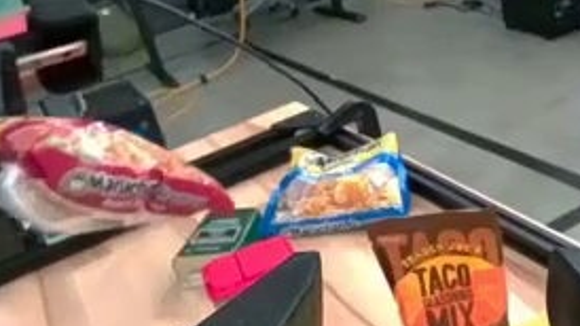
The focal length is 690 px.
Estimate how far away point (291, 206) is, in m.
0.661
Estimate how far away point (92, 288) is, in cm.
64.9
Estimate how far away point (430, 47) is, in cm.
389.2
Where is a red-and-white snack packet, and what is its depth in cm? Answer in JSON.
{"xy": [87, 178], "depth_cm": 34.6}
